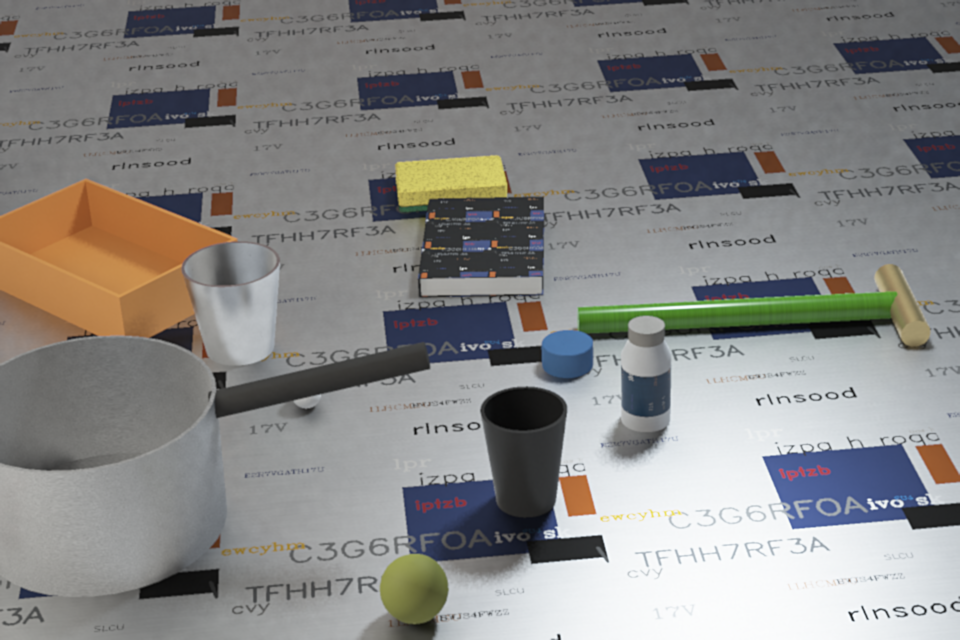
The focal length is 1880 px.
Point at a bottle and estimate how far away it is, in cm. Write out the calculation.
Location: (646, 376)
Opposite edges: (646, 316), (646, 431)
Apparent size = 431 - 316 = 115 px
Actual size ~ 9.9 cm
Depth = focal length * actual size / apparent size = 1880 * 9.9 / 115 = 161.8 cm
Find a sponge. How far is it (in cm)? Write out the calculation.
Location: (448, 180)
Opposite edges: (397, 187), (505, 179)
Apparent size = sqrt((505 - 397)**2 + (187 - 179)**2) = 108 px
Actual size ~ 11.4 cm
Depth = focal length * actual size / apparent size = 1880 * 11.4 / 108 = 198.4 cm
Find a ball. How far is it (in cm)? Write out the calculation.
Location: (414, 588)
Opposite edges: (389, 564), (438, 613)
Apparent size = sqrt((438 - 389)**2 + (613 - 564)**2) = 69 px
Actual size ~ 5.0 cm
Depth = focal length * actual size / apparent size = 1880 * 5.0 / 69 = 136.2 cm
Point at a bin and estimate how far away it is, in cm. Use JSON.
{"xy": [102, 255], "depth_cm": 190.9}
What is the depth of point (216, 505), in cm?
147.0
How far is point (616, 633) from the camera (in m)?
1.360
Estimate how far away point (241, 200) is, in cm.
201.6
